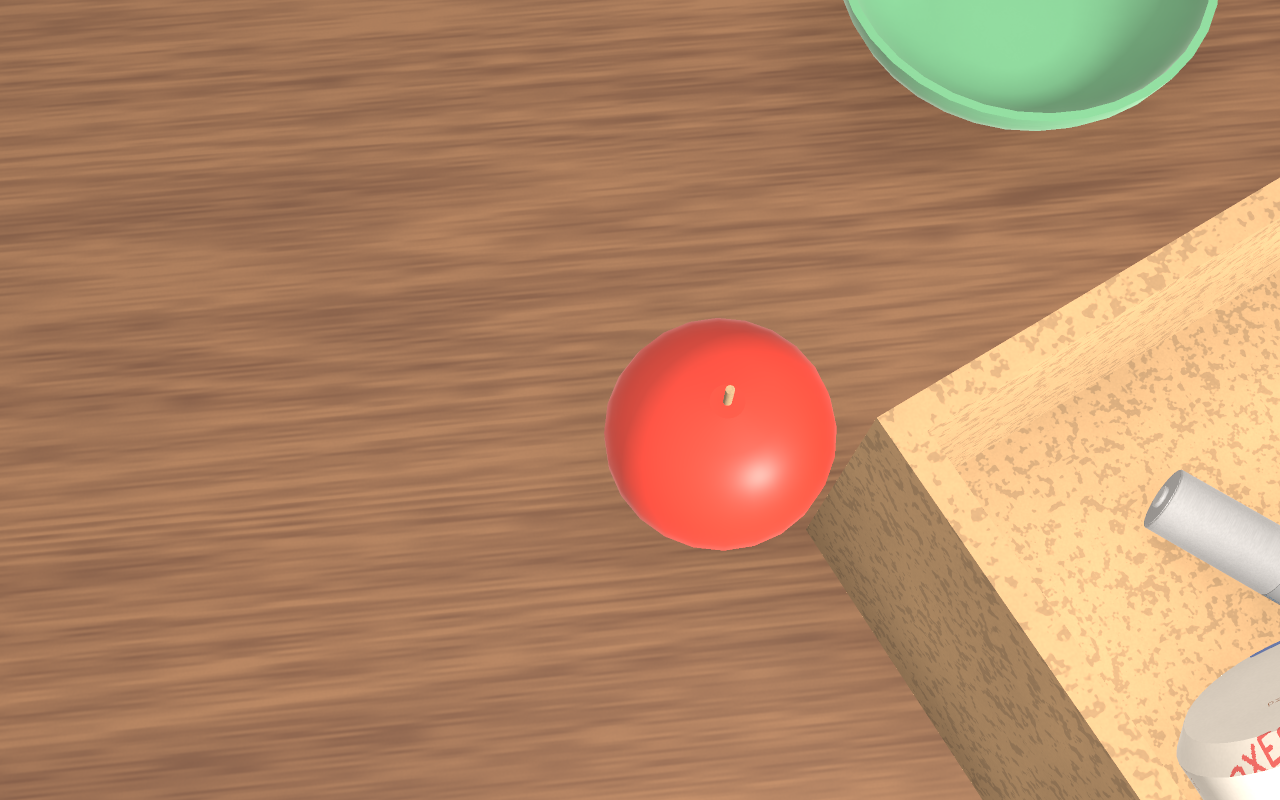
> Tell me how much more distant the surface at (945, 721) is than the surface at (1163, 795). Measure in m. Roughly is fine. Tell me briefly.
0.11 meters, approximately.
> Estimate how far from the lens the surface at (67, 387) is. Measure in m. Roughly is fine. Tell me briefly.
The camera is 0.41 meters from the surface at (67, 387).
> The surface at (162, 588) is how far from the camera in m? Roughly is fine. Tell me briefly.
About 0.39 meters.
